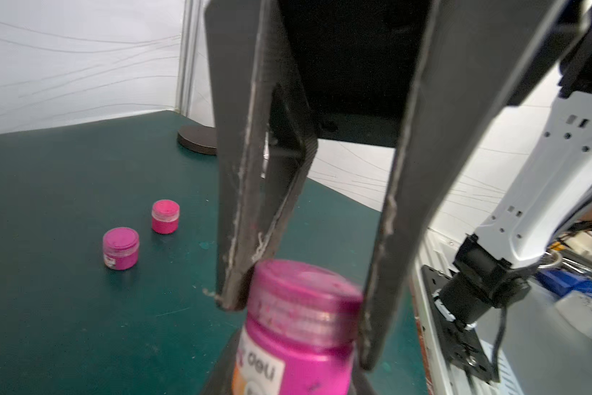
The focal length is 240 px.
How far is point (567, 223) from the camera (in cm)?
29.8
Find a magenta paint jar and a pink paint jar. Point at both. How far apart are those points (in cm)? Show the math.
Magenta paint jar: at (295, 351), depth ≈ 6.0 cm
Pink paint jar: at (120, 239), depth ≈ 26.6 cm
Difference across the image ≈ 18.8 cm
Depth difference = 26.6 − 6.0 = 20.6 cm
Total distance = √(difference across the image² + depth difference²) = √(18.8² + 20.6²) = 27.9 cm
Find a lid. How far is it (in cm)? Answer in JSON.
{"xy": [166, 209], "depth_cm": 33.1}
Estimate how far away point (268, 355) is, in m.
0.061
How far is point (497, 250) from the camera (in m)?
0.342
